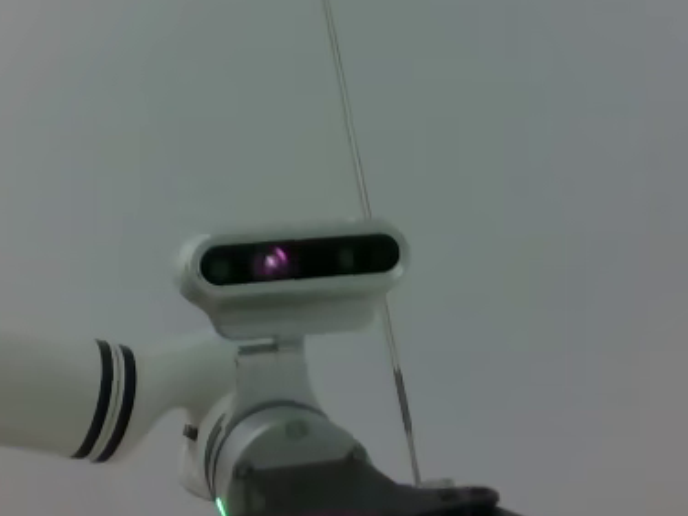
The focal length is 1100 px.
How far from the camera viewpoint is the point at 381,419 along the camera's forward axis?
859mm

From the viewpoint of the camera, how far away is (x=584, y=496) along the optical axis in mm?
875

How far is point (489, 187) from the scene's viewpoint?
0.850 meters

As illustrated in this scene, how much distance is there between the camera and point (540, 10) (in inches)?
33.16

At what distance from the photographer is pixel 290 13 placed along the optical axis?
2.713 feet

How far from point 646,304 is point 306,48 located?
12.88 inches

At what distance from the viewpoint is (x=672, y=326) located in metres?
0.870

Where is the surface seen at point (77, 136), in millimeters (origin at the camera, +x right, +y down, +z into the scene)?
(-199, -91, 820)

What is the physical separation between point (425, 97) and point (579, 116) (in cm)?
11.9

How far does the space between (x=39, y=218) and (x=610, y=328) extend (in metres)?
0.442

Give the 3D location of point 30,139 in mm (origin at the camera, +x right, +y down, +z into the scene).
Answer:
(-234, -88, 818)

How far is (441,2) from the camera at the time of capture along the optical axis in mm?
836

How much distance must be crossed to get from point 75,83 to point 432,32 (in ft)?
0.890

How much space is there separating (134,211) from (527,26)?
0.330 metres

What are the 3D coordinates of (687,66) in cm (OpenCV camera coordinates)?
(26.2, -14.7, 85.5)

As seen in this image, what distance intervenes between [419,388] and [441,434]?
0.129 feet

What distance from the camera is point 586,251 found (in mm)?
860

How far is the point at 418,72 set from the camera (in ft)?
2.750
